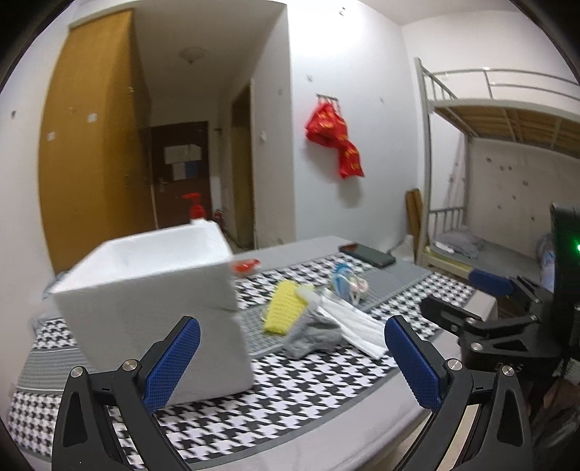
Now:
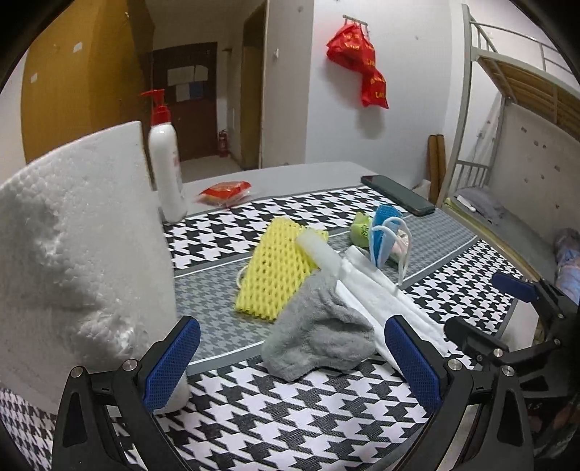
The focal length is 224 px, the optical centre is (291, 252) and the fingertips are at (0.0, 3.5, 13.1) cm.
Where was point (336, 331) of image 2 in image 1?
[320, 329]
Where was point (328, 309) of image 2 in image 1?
[313, 317]
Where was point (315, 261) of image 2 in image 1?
[306, 300]
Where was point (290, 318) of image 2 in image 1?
[295, 325]
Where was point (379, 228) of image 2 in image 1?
[337, 276]
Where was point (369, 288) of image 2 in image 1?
[336, 308]
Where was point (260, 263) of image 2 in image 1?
[274, 308]
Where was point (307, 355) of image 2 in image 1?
[306, 344]
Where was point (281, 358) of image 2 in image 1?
[292, 345]
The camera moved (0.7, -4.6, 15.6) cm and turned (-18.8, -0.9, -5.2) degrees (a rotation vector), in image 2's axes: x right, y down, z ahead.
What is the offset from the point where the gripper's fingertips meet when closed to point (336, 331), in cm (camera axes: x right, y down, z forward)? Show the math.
Match in image 1: (320, 329)
Lens distortion: small
With the camera's turn undone = (320, 329) rotated by (18.8, 0.9, 5.2) degrees = (318, 255)
Shift in y = 255 - 331 = -76 px
Pixels from centre = 255 - 252 = 3 px
Depth = (focal length · move down - pixels from centre · move ahead) / shift = (224 · (-4.6) - 3 · 15.6) / (-76) = (-1030.4 - 46.8) / (-76) = -1077.2 / (-76) = 14.2 cm
Right of the camera ≈ 3.1 cm
Down from the camera ≈ 5.4 cm
From the fingertips = (right, down, depth) - fingertips = (3.1, 5.4, 14.2) - (0.0, 3.5, 13.1) = (3.1, 1.9, 1.1) cm
Between the fingers? no
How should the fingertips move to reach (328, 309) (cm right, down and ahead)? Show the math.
Match in image 1: (313, 317)
Lens distortion: small
With the camera's turn undone = (313, 317) rotated by (18.8, 0.9, 5.2) degrees = (313, 244)
Shift in y = 244 - 309 = -65 px
Pixels from centre = 244 - 252 = -8 px
Depth = (focal length · move down - pixels from centre · move ahead) / shift = (224 · (-4.6) - (-8) · 15.6) / (-65) = (-1030.4 - (-124.8)) / (-65) = -905.6 / (-65) = 13.9 cm
Right of the camera ≈ 2.4 cm
Down from the camera ≈ 3.7 cm
From the fingertips = (right, down, depth) - fingertips = (2.4, 3.7, 13.9) - (0.0, 3.5, 13.1) = (2.4, 0.2, 0.8) cm
Between the fingers? maybe
